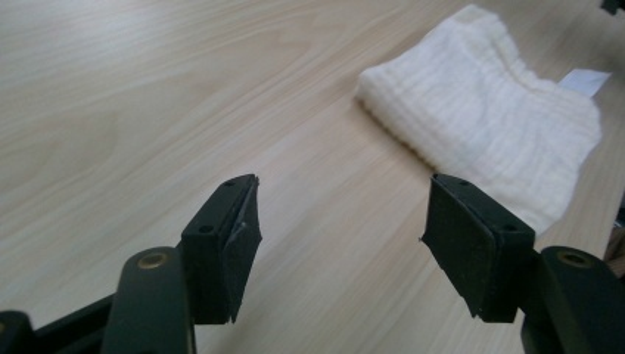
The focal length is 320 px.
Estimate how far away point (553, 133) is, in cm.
22.3
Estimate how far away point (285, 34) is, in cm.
22.8
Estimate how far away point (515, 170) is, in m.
0.18
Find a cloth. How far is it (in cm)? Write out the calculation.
Pixel: (501, 129)
Endpoints: (413, 47), (573, 189)
Size in pixels = sqrt((573 - 413)^2 + (189 - 47)^2) = 214 px
True size ≈ 13.0 cm
Distance from the camera = focal length * true size / size in pixels = 320 * 13.0 / 214 = 19.4 cm
